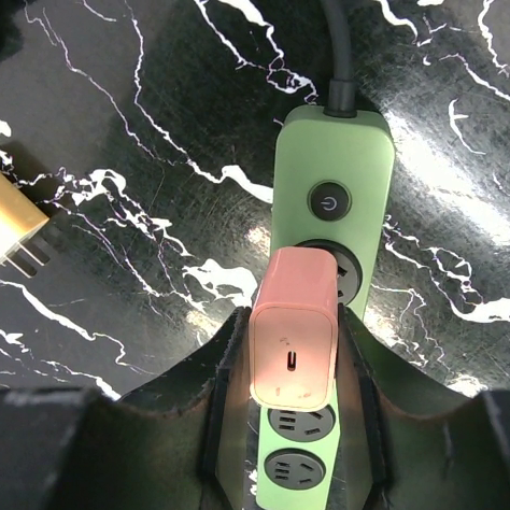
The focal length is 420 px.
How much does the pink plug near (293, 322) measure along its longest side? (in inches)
2.3 in
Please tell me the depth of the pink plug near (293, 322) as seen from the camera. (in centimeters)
13.0 cm
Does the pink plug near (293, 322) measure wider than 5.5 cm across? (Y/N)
N
